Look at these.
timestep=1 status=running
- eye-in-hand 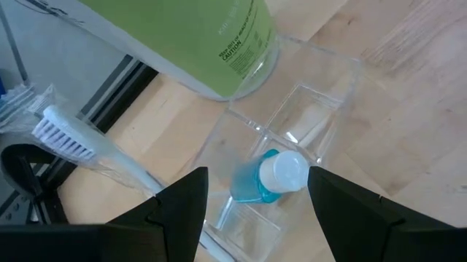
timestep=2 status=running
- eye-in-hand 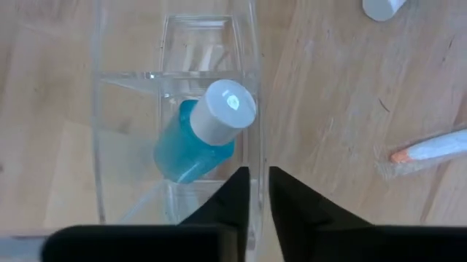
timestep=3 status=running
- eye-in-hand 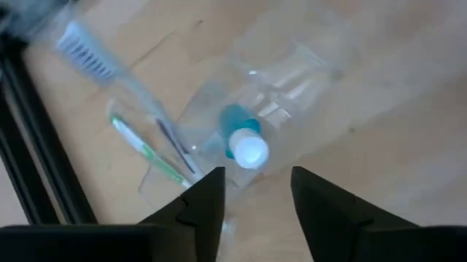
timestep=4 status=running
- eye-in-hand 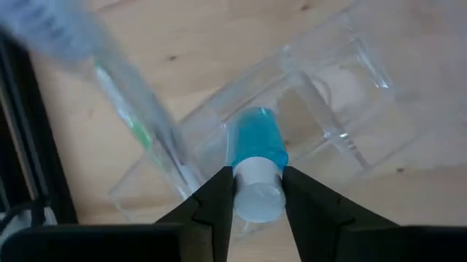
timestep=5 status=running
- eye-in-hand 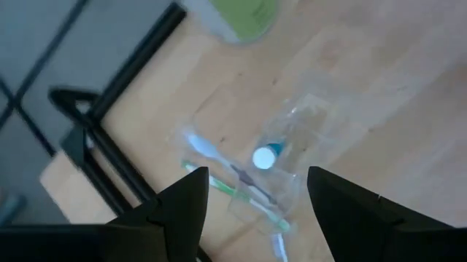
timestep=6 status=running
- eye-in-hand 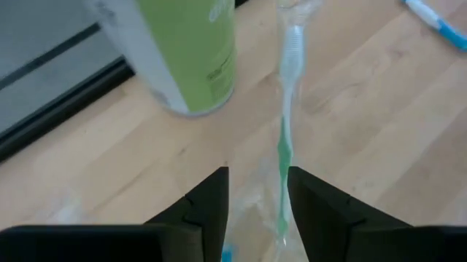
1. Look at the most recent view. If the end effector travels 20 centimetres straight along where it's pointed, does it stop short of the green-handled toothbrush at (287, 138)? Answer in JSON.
{"estimate": false}
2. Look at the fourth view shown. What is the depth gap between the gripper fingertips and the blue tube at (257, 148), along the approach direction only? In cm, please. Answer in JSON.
{"estimate_cm": 0.7}
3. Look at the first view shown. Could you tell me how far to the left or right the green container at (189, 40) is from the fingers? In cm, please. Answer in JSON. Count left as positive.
{"left_cm": 3.7}
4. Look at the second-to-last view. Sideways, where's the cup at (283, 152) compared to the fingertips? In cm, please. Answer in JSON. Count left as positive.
{"left_cm": -5.8}
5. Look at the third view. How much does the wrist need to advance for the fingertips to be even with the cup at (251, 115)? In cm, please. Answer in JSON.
{"estimate_cm": 13.3}
